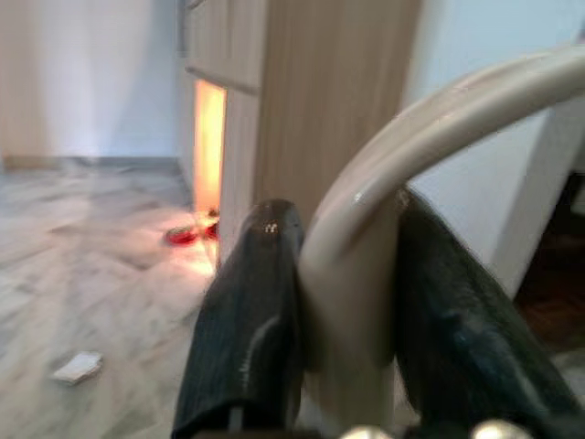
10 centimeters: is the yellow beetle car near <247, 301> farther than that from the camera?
No yellow beetle car visible
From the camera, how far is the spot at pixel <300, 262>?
6.4 centimeters
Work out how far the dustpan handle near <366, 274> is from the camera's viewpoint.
6.5 centimeters
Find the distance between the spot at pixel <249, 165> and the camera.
105.6 centimeters
